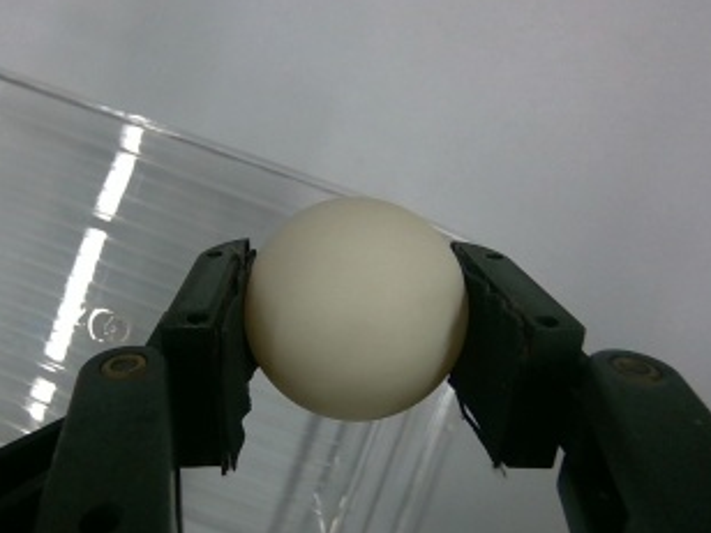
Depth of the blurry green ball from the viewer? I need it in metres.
Can't see any blurry green ball
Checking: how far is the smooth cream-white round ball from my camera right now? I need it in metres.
0.072 metres
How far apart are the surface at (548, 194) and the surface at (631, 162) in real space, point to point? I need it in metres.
0.042 metres
